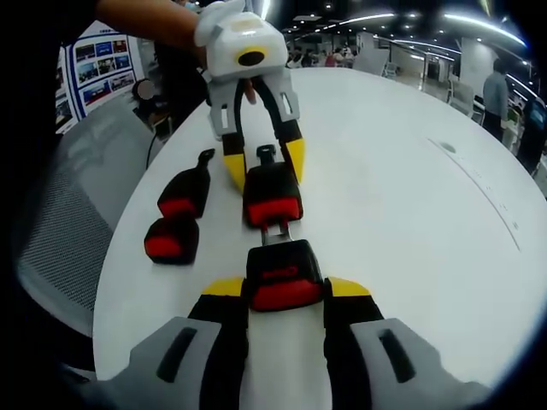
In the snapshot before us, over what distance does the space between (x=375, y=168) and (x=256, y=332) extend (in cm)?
22.6

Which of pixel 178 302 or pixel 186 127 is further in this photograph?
pixel 186 127

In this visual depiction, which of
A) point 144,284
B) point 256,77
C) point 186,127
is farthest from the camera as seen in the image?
point 186,127

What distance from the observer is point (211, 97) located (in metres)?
0.159

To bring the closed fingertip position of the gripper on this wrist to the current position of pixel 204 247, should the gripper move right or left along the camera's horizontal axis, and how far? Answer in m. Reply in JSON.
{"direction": "left", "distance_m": 0.075}

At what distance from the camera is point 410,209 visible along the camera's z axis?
0.521 feet

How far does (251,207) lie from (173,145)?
336 mm

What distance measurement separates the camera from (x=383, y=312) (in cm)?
9.8

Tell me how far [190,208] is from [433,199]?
282 mm

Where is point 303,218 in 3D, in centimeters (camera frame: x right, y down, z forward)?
(2.3, 1.5, 17.1)

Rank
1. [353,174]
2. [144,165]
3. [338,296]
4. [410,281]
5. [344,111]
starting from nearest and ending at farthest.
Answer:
1. [338,296]
2. [410,281]
3. [353,174]
4. [144,165]
5. [344,111]

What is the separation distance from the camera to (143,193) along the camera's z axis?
0.242 metres

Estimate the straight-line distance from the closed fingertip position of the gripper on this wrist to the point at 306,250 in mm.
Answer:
31

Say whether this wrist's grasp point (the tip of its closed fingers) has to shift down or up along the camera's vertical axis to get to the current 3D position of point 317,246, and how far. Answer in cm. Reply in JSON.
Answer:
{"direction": "up", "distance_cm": 2.5}

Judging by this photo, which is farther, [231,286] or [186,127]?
[186,127]

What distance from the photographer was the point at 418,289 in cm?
10.1

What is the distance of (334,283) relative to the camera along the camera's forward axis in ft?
0.321

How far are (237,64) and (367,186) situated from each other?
18.5cm

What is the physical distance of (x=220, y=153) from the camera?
0.285m

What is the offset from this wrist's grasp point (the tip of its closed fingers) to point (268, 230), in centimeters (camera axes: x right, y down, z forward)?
(-1.3, -3.6, 3.8)

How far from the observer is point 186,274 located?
13.9 centimetres

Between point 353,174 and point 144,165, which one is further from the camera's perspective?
point 144,165

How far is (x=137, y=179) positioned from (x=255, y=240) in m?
0.313

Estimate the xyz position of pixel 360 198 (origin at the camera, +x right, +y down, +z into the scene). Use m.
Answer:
(0.086, -0.004, 0.180)

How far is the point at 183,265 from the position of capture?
0.478ft

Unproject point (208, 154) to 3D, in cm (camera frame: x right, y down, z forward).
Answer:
(-11.8, -8.0, 27.7)

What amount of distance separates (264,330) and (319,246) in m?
0.081
